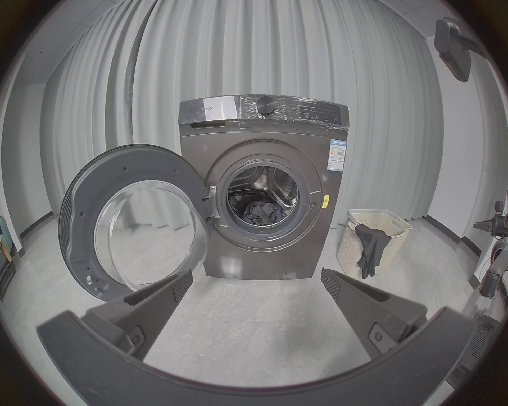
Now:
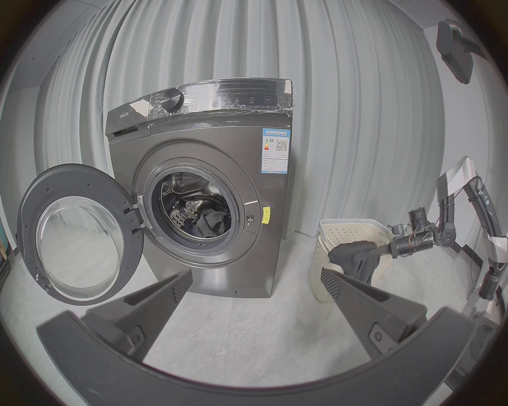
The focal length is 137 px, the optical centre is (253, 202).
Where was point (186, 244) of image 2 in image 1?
[246, 231]
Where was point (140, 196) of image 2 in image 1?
[213, 186]
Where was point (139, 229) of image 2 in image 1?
[211, 217]
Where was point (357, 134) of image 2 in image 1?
[371, 139]
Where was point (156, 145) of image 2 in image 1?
[244, 141]
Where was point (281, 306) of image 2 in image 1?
[321, 284]
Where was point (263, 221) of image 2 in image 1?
[322, 206]
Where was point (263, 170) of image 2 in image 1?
[328, 168]
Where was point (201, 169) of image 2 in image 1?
[283, 164]
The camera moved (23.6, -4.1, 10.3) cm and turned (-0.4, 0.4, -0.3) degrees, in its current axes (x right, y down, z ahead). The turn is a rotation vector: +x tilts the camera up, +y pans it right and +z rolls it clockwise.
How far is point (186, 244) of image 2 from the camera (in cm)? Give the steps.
Same point in image 1: (246, 231)
Lens distortion: too large to triangulate
Estimated depth ≈ 47.7 cm
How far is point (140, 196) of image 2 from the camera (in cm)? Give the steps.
Same point in image 1: (213, 186)
Lens distortion: too large to triangulate
Estimated depth ≈ 38.9 cm
